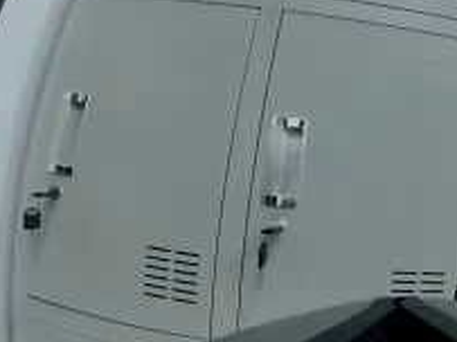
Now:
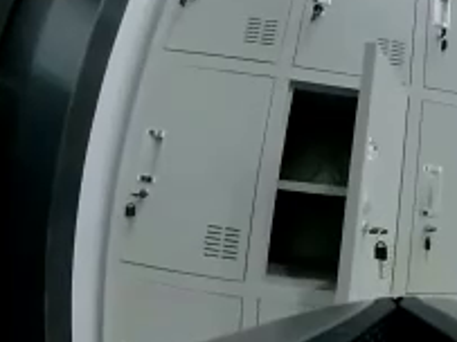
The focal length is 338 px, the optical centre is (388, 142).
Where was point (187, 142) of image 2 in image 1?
[122, 110]
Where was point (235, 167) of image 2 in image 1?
[192, 147]
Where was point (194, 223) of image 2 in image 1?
[129, 240]
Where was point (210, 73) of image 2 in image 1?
[163, 5]
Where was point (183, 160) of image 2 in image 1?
[114, 138]
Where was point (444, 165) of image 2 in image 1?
out of view
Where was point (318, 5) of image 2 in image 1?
out of view
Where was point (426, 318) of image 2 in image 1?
on the gripper
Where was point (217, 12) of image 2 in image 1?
out of view
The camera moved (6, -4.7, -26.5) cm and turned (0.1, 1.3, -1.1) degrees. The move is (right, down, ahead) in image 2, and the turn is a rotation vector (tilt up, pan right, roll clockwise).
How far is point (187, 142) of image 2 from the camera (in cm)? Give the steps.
Same point in image 1: (122, 110)
Lens distortion: too large to triangulate
Depth ≈ 61.8 cm
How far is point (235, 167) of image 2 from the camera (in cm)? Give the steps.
Same point in image 1: (192, 147)
Lens distortion: too large to triangulate
Depth ≈ 63.2 cm
